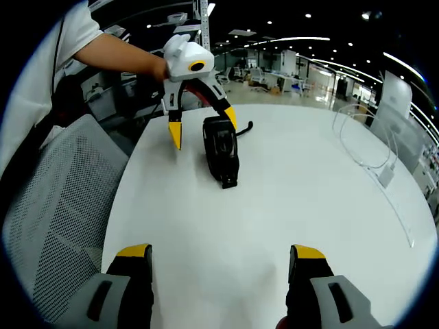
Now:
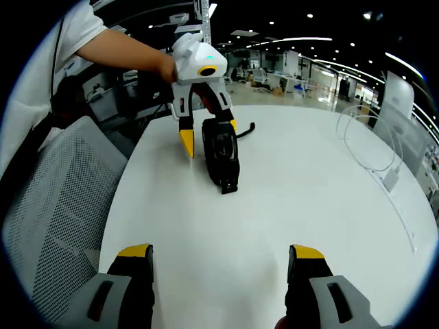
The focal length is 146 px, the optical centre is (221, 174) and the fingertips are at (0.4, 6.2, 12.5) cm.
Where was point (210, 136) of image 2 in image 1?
[211, 133]
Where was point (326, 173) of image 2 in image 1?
[322, 169]
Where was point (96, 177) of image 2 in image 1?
[98, 174]
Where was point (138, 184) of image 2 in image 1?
[139, 182]
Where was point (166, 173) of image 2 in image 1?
[166, 169]
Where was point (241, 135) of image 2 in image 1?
[240, 133]
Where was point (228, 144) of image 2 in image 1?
[228, 141]
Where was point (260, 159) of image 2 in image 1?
[259, 156]
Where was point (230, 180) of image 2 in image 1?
[230, 175]
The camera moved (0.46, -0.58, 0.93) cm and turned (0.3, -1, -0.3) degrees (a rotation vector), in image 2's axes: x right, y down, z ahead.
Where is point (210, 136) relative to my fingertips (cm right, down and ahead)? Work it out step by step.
Same point in image 1: (211, 133)
Lens distortion: small
With the camera's turn undone = (211, 133) rotated by (-0.3, 1, 0.3) degrees = (214, 134)
Parallax in x = 214 - 210 = 4 px, too small to triangulate
Depth by eye ≈ 19.1 cm
Right of the camera ≈ -1.4 cm
Down from the camera ≈ -5.2 cm
Offset = (right, down, depth) - fingertips = (-1.4, -5.2, 19.1) - (0.4, 6.2, 12.5) = (-1.8, -11.4, 6.6) cm
Between the fingers? no
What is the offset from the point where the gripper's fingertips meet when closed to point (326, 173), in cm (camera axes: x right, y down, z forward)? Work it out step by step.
Same point in image 1: (322, 169)
Lens distortion: too large to triangulate
Depth by eye ≈ 23.3 cm
Right of the camera ≈ 20.6 cm
Down from the camera ≈ -0.3 cm
Offset = (right, down, depth) - fingertips = (20.6, -0.3, 23.3) - (0.4, 6.2, 12.5) = (20.2, -6.5, 10.8) cm
Between the fingers? no
